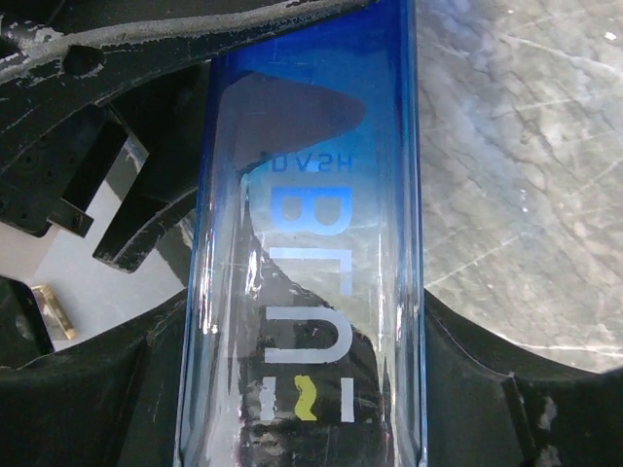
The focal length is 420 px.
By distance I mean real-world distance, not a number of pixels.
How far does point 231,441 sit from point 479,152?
20.9cm

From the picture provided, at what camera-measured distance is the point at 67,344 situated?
53.2cm

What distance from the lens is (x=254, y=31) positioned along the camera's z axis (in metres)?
0.111

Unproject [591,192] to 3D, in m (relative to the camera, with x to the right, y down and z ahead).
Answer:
(0.154, -0.023, 0.225)

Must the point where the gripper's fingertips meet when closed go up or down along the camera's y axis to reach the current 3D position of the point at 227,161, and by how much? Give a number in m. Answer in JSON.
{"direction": "up", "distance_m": 0.039}

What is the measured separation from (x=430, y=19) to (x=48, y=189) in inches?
8.09

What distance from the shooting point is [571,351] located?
0.863 ft

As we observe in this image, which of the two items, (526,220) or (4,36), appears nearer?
(4,36)

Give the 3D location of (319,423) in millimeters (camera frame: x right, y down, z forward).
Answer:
(2, 46, 103)

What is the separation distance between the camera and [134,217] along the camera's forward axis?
0.563 feet

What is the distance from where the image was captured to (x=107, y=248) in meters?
0.170

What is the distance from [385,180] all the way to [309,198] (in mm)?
22

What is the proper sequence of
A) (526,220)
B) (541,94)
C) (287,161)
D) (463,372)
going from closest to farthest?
(463,372) < (287,161) < (541,94) < (526,220)

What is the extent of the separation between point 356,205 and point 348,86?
1.44 inches

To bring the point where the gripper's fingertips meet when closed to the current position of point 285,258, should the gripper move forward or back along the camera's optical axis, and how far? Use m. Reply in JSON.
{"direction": "back", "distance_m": 0.035}

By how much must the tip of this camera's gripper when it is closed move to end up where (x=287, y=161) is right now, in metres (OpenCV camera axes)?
(-0.007, -0.039, -0.028)

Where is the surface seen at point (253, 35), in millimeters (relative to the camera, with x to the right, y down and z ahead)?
(-15, -53, 112)

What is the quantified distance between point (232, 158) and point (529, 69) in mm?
179

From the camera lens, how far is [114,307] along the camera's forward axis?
484mm

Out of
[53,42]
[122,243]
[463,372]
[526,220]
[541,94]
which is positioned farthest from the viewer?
[526,220]

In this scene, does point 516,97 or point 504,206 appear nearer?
point 516,97

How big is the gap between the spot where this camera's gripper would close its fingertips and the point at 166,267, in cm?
29.7

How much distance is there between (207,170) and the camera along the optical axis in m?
0.124

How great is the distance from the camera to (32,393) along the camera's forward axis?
53 mm

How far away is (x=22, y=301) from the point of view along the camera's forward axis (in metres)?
0.150

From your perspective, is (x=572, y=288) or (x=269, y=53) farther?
(x=572, y=288)

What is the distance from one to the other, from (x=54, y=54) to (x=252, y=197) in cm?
5.6
